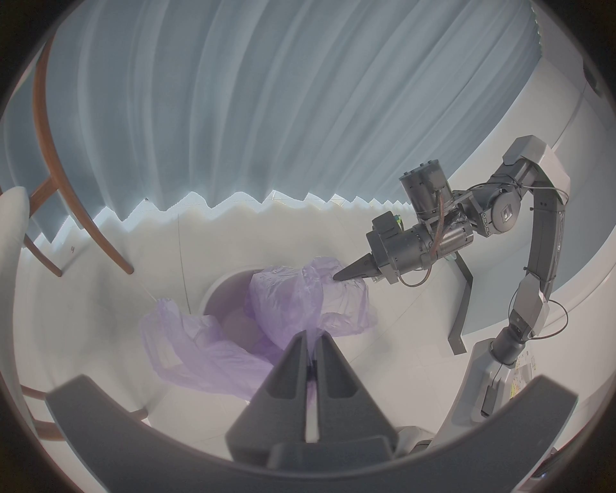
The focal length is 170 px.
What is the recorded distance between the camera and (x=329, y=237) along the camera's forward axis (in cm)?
83.2

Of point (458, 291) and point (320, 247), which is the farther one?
point (458, 291)

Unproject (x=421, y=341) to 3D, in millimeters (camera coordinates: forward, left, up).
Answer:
(699, -599, -499)

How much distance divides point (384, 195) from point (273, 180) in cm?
88.4

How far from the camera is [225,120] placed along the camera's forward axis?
35.0 cm

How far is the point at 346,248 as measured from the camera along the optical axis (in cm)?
83.6

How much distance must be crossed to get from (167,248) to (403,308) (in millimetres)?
1074

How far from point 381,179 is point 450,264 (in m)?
1.227

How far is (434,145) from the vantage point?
0.817 metres

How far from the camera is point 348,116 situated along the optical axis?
515 millimetres

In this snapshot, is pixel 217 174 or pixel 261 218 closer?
pixel 217 174

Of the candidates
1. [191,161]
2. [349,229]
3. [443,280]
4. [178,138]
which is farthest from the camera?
[443,280]

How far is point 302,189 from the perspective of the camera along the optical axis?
0.794m

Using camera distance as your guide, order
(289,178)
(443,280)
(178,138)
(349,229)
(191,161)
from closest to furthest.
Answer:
(178,138) → (191,161) → (289,178) → (349,229) → (443,280)

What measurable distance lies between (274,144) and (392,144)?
2.112 ft

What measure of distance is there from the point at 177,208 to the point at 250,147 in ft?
1.254

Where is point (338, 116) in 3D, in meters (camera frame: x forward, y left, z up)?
(0.520, -0.112, 0.490)

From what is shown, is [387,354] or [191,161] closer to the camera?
[191,161]

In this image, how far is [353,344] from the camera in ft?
1.840

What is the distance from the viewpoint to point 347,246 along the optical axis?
848 mm

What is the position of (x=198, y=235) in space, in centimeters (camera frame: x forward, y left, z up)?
(54.7, 40.5, 4.3)

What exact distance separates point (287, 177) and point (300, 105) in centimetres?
35.2

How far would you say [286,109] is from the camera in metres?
0.432
